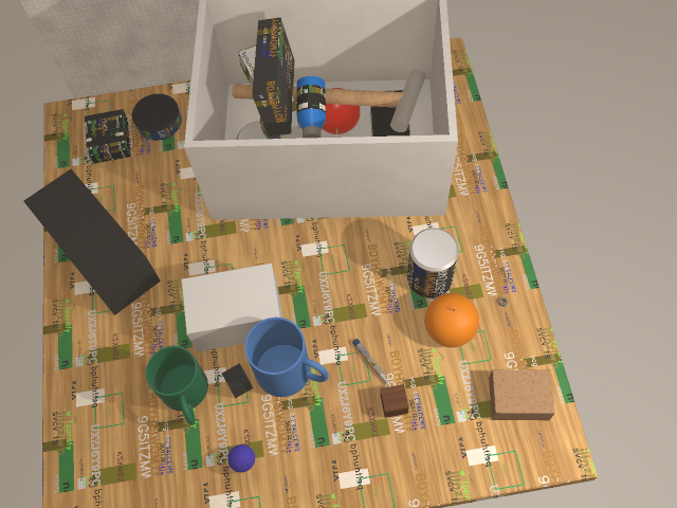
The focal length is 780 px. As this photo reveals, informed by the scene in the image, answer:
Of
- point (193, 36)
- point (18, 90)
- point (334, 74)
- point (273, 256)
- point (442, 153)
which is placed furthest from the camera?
point (18, 90)

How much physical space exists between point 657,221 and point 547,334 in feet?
3.84

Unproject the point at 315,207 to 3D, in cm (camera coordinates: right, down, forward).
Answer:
(-3.8, -7.7, 129.9)

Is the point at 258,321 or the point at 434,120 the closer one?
the point at 258,321

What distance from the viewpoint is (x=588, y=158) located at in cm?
231.5

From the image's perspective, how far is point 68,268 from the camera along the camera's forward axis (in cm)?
130.6

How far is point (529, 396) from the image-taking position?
3.725 feet

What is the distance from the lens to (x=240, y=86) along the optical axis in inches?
52.95

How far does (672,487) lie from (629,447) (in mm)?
130

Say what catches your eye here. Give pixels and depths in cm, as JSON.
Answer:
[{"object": "pen", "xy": [370, 360], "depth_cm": 120.2}, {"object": "bottle", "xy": [311, 106], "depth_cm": 122.7}, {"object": "can", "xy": [157, 116], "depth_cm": 139.5}, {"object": "mug", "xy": [278, 354], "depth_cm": 122.0}]

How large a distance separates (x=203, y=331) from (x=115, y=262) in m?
0.18

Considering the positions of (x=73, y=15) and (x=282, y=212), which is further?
(x=73, y=15)

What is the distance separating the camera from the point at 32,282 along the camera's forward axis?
2207 mm

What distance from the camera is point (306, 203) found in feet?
4.22

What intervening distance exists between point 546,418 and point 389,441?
0.768ft

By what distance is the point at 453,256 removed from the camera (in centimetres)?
116.5

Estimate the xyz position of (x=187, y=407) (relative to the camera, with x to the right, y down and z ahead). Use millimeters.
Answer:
(-217, 222, 1119)

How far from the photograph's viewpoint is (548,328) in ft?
4.02
